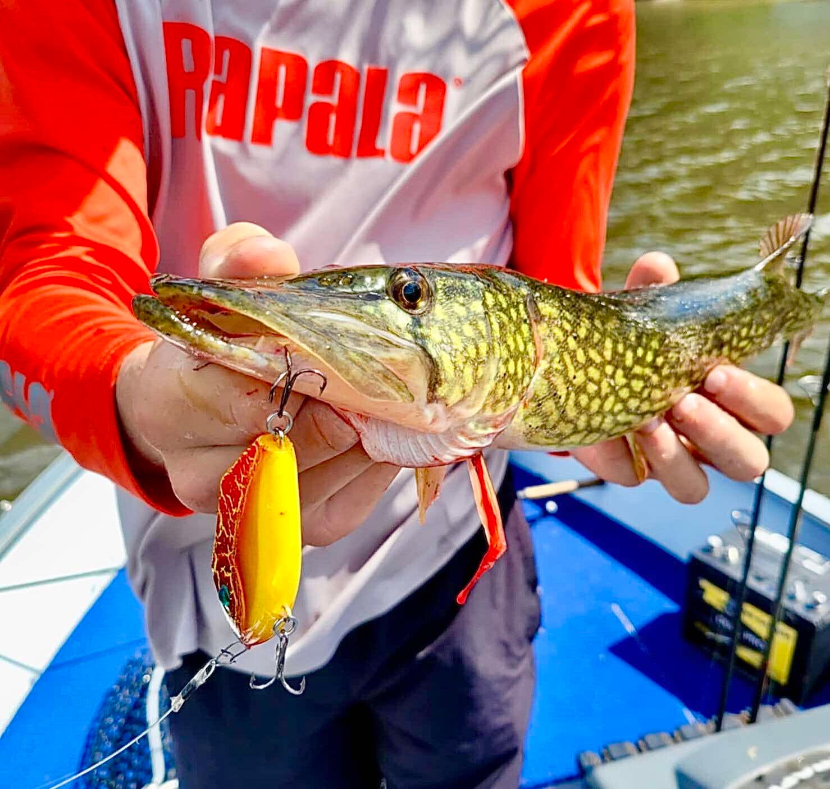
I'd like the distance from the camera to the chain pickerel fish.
46.5 centimeters.

